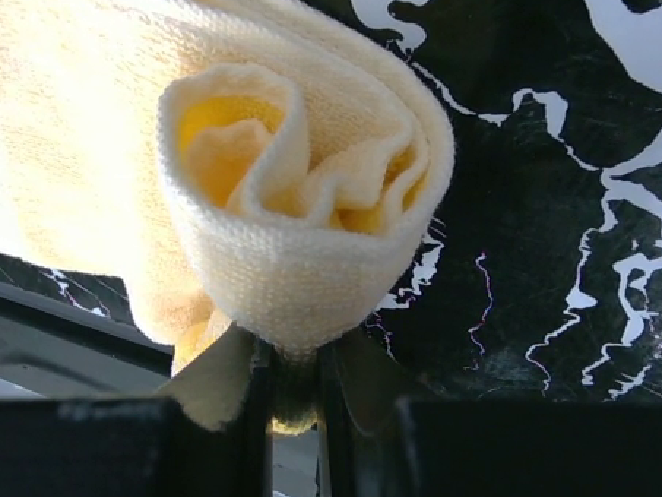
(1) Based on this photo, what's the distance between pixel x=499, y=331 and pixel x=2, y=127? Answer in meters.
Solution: approximately 0.151 meters
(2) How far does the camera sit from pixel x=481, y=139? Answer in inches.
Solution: approximately 4.8 inches
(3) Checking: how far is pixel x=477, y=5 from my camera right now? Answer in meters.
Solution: approximately 0.101 meters
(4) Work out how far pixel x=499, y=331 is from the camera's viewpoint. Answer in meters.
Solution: approximately 0.172 meters
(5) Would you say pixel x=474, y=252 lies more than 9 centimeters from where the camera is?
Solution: yes
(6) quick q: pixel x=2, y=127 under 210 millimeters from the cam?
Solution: yes
